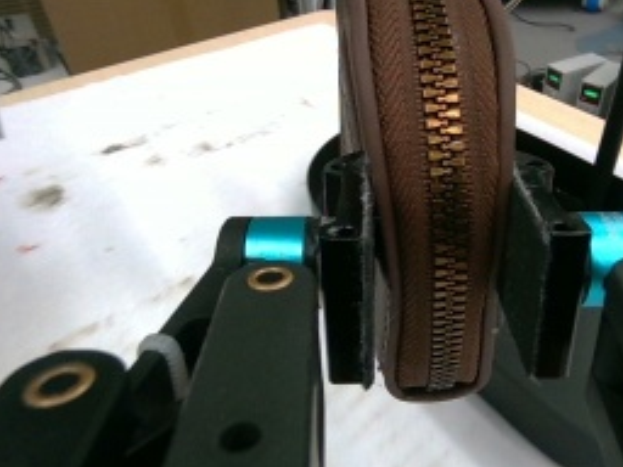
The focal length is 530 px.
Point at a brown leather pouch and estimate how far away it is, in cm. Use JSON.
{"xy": [424, 47], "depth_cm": 9.5}
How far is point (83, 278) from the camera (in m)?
0.298
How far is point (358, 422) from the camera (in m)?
0.227
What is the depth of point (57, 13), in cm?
157.8
